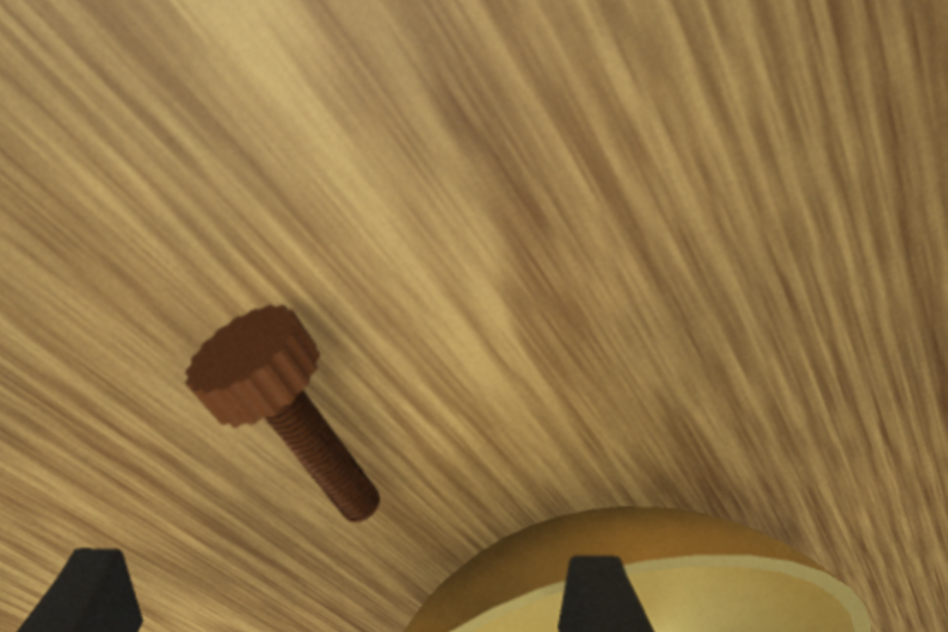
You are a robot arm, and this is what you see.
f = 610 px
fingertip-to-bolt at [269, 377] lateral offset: Left: 0.4 inches.
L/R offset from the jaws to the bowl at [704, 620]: Right: 3.3 inches.
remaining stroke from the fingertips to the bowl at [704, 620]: 1.5 inches.
